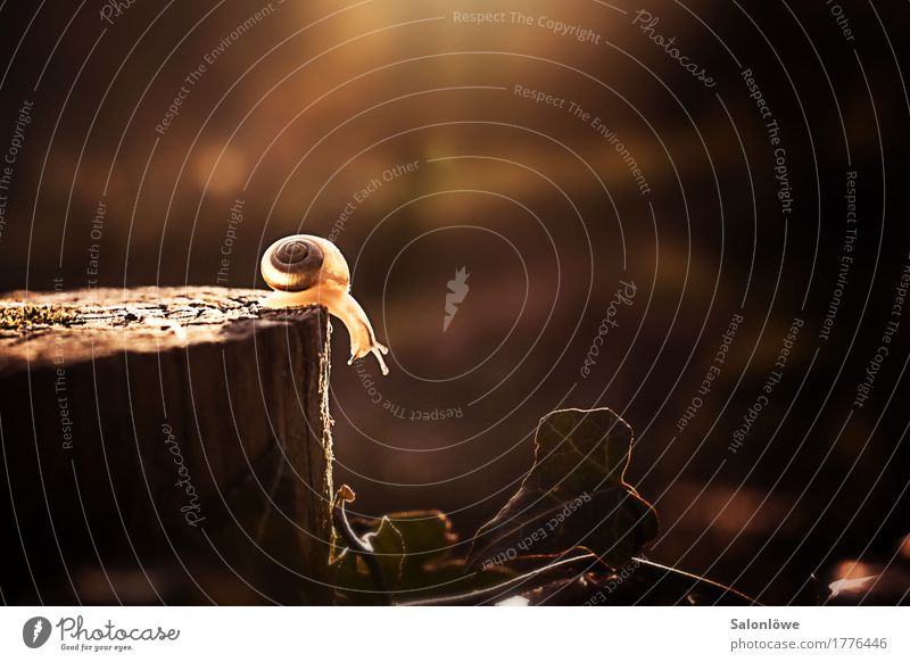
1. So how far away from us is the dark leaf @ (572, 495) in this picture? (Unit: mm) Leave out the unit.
239
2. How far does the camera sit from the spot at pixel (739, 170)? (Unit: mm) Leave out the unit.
248
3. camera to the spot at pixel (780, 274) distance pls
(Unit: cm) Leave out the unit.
25.1
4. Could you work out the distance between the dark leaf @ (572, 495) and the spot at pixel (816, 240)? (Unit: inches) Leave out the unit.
3.1
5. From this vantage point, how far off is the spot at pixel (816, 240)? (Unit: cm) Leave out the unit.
25.0
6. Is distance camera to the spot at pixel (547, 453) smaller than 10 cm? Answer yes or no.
No
